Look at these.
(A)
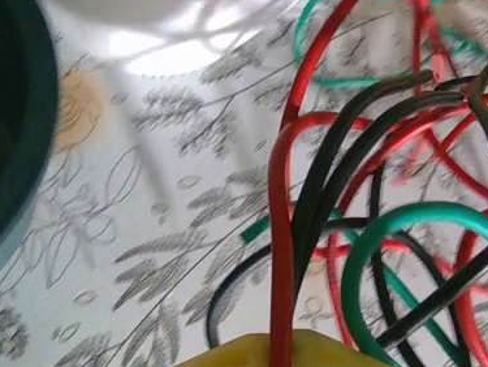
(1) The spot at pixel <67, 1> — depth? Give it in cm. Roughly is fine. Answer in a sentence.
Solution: The spot at pixel <67, 1> is at a depth of 13cm.
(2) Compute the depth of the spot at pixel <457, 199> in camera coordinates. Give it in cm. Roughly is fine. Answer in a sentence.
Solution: Judging by eye, the spot at pixel <457, 199> is 19cm from the camera.
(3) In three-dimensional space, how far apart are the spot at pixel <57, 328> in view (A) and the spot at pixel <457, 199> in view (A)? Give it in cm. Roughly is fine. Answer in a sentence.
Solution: Going straight from the spot at pixel <57, 328> in view (A) to the spot at pixel <457, 199> in view (A) covers 15cm.
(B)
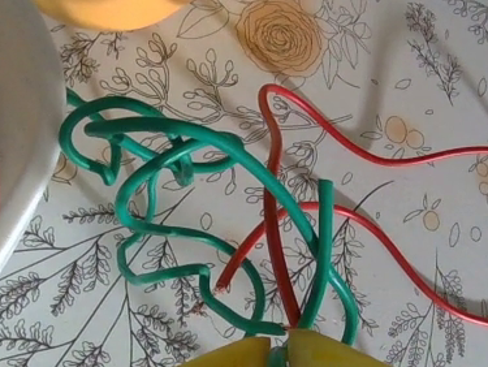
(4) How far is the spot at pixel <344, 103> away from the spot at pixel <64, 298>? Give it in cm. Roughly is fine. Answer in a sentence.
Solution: The straight-line distance between the spot at pixel <344, 103> and the spot at pixel <64, 298> is 13cm.
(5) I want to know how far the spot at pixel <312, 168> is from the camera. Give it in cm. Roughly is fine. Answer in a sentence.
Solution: The camera is separated from the spot at pixel <312, 168> by 20cm.
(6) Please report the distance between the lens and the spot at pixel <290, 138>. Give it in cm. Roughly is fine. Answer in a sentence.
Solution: Looking through the camera, the spot at pixel <290, 138> is about 21cm away.
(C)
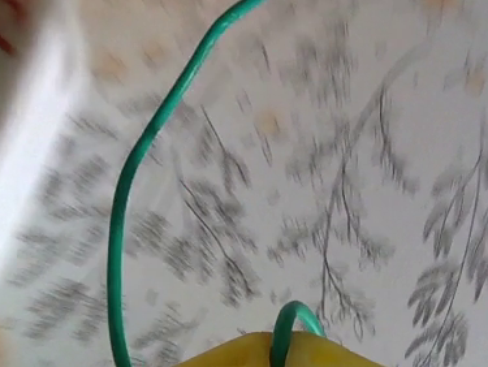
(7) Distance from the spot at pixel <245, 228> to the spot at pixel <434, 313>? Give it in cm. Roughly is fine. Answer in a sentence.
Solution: From the spot at pixel <434, 313> to the spot at pixel <245, 228> it is 8cm.
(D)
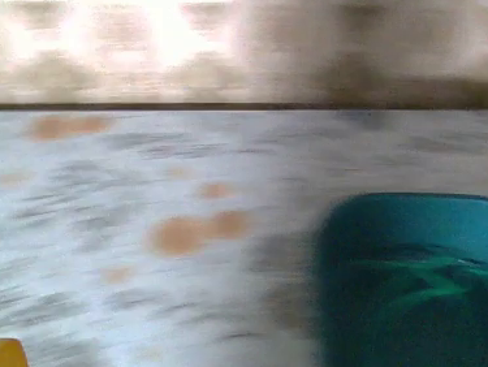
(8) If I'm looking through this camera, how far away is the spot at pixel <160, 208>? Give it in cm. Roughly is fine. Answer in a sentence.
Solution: The spot at pixel <160, 208> lies at roughly 41cm from the camera.
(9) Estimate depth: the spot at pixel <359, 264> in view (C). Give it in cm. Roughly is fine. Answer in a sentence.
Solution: From the lens, the spot at pixel <359, 264> in view (C) is about 19cm away.
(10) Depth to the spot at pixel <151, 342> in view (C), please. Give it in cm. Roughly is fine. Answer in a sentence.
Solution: From the lens, the spot at pixel <151, 342> in view (C) is about 18cm away.
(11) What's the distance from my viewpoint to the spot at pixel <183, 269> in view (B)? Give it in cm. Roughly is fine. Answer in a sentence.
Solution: The estimated depth of the spot at pixel <183, 269> in view (B) from the camera is 18cm.
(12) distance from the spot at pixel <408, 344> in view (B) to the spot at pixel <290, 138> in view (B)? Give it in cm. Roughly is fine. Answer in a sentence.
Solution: The segment joining the spot at pixel <408, 344> in view (B) and the spot at pixel <290, 138> in view (B) has a length of 9cm.
